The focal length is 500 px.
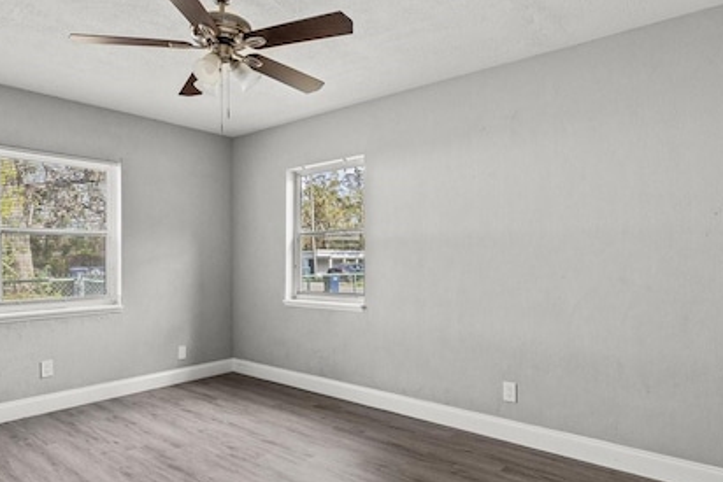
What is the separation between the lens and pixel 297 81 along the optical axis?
268cm

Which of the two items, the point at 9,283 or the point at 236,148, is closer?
the point at 9,283

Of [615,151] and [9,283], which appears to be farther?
[9,283]

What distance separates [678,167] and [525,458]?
76.9 inches

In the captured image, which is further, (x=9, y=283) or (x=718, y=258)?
(x=9, y=283)

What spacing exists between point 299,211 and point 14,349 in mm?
2759

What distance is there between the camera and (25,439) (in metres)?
3.25

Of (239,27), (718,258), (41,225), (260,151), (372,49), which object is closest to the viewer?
(239,27)

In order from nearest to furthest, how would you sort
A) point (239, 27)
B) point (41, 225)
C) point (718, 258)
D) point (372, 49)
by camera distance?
1. point (239, 27)
2. point (718, 258)
3. point (372, 49)
4. point (41, 225)

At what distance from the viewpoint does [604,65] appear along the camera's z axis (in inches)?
127

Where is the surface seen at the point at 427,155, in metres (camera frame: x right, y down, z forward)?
(0.50, -0.67, 4.00)

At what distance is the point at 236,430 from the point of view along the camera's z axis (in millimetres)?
3539

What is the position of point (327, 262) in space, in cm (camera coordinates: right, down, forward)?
(-35, 21, 478)

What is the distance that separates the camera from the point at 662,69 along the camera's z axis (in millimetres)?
3026

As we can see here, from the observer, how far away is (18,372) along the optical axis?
3.70m

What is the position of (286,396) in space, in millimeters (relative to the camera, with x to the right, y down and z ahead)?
(-694, 1433, 4433)

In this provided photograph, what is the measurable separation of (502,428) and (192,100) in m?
3.57

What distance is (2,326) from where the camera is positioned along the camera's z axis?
3.64 metres

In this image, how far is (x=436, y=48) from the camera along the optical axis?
10.9 feet

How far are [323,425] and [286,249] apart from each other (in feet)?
6.22

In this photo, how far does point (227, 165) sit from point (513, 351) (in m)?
3.59

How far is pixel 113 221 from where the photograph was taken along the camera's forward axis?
14.6ft

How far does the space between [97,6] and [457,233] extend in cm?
274
